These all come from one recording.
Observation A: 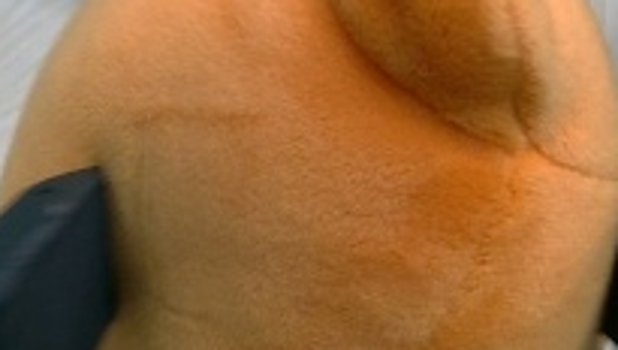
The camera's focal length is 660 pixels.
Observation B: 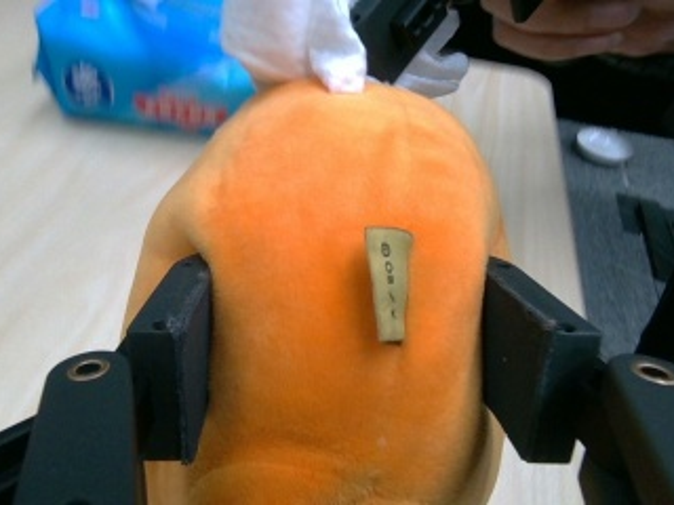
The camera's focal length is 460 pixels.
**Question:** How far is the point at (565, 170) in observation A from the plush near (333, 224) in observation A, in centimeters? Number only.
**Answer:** 2.8

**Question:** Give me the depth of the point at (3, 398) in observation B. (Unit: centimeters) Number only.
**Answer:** 17.2

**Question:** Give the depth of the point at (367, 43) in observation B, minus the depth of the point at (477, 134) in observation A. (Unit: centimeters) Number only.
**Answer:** 5.6

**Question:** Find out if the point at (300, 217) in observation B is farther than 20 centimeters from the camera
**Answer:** nope

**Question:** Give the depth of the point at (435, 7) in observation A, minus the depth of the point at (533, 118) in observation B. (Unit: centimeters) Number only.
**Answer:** -29.3

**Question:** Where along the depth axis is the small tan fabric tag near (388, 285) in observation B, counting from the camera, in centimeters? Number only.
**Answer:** 7.8

